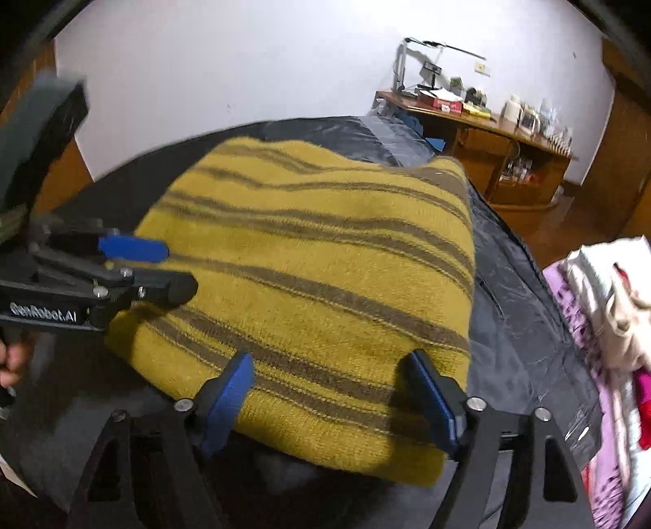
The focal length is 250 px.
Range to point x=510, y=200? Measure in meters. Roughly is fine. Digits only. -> 1.41
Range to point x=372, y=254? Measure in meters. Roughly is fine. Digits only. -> 0.14
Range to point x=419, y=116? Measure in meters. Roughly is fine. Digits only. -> 1.09
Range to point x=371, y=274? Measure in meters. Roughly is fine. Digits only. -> 0.14
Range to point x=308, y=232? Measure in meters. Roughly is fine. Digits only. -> 0.16
